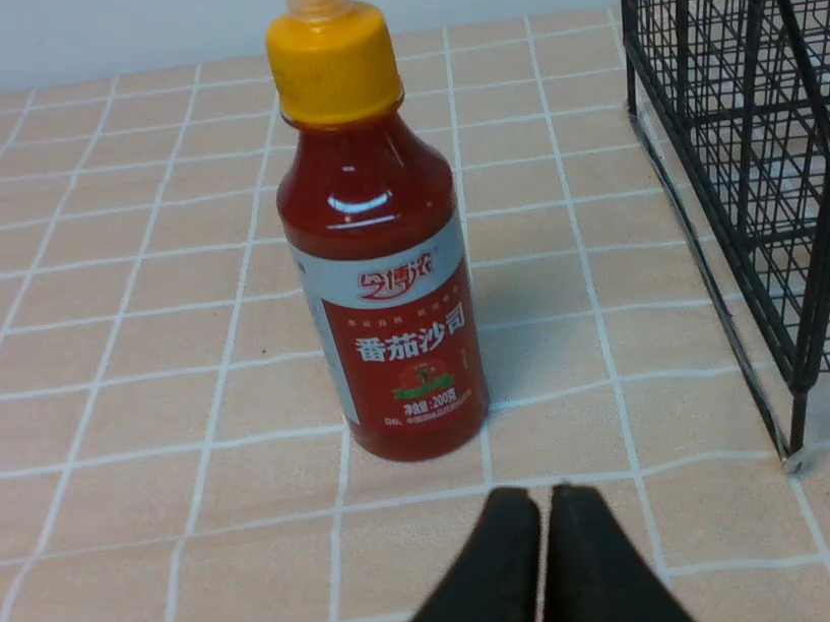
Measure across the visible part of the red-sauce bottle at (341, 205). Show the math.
True span ≈ 4.8 cm
Opposite edges: (281, 217), (452, 185)
Apparent span = √((452 - 281)² + (217 - 185)²) = 174 px
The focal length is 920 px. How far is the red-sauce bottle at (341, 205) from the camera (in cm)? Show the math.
Depth = focal length · true span / apparent span = 920 · 4.8 / 174 = 25.4 cm
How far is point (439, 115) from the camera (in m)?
0.501
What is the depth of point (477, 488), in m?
0.306
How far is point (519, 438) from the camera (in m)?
0.321
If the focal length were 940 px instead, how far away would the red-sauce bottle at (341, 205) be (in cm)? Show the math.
Depth = focal length · true span / apparent span = 940 · 4.8 / 174 = 25.9 cm
